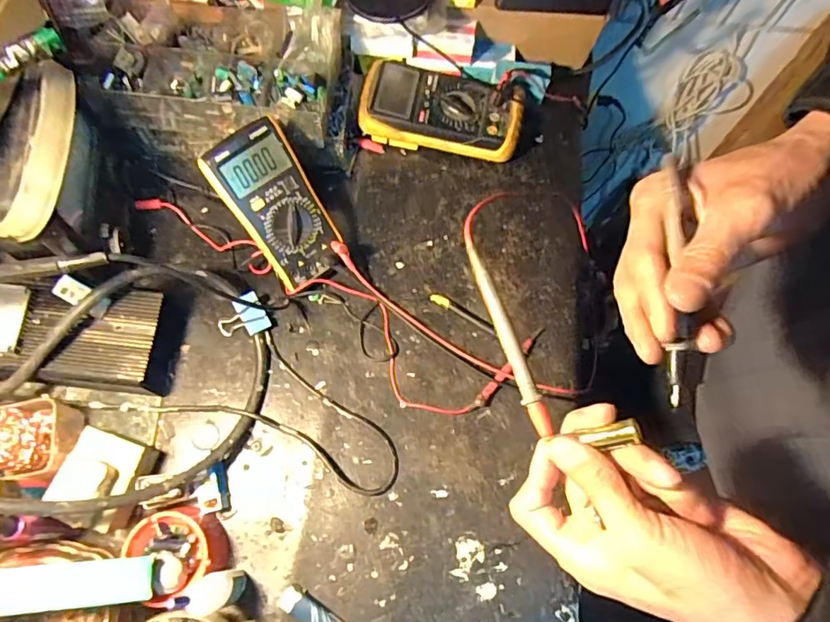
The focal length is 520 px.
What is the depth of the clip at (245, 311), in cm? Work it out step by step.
Edges: (218, 322), (272, 322)
Actual size ≈ 5.9 cm
Apparent size = 272 − 218 = 54 px
Distance = focal length × actual size / apparent size = 520 × 5.9 / 54 = 56.8 cm
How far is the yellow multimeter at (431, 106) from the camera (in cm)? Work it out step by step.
Edges: (359, 98), (521, 127)
Actual size ≈ 19.9 cm
Apparent size = √((521 − 359)² + (127 − 98)²) = 165 px
Distance = focal length × actual size / apparent size = 520 × 19.9 / 165 = 62.7 cm
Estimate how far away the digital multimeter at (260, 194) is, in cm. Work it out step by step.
Edges: (230, 134), (323, 276)
Actual size ≈ 17.9 cm
Apparent size = √((323 − 230)² + (276 − 134)²) = 170 px
Distance = focal length × actual size / apparent size = 520 × 17.9 / 170 = 54.8 cm
